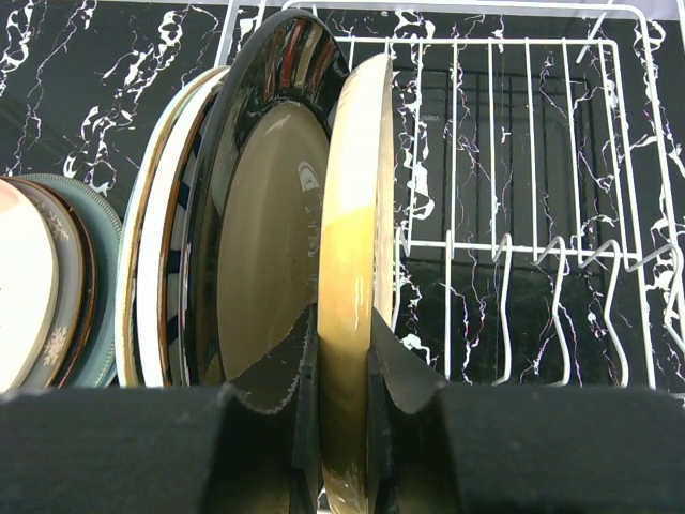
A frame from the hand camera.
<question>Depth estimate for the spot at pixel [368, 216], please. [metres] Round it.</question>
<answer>0.10 metres.</answer>
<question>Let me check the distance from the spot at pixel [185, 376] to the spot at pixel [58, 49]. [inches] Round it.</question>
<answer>About 18 inches apart.</answer>
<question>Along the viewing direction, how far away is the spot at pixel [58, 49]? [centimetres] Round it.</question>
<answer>I'd say 41 centimetres.</answer>
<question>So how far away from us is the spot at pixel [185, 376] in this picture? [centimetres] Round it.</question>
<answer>11 centimetres.</answer>
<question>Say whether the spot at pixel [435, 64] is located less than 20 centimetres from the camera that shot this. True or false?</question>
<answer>False</answer>
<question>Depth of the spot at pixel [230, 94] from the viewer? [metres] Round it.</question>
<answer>It's about 0.12 metres away.</answer>
